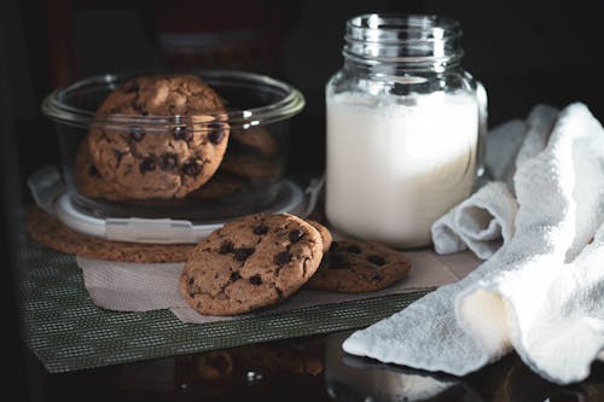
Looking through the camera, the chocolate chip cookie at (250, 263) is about 33 inches away.
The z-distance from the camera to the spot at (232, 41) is 44 inches.
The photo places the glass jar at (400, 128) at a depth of 37 inches.
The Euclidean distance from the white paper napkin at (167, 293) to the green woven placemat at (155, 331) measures 2 inches.
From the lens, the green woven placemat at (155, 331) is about 33 inches away.
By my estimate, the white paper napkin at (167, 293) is 35 inches from the camera.
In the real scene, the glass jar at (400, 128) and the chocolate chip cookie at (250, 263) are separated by 6 inches, point to point.
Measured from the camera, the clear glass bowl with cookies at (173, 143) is 37 inches away.
